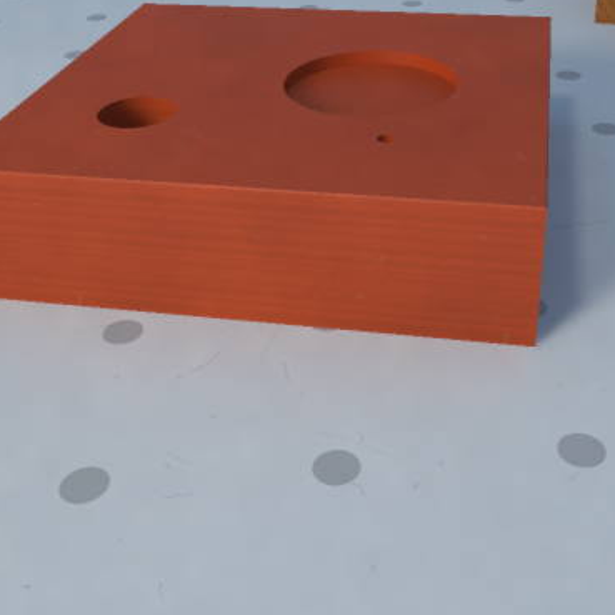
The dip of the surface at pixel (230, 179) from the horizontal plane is 2°.
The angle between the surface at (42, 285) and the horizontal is 90°.
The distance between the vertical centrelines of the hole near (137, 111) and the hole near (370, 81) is 7.2 cm.
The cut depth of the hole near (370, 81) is 0.5 cm.
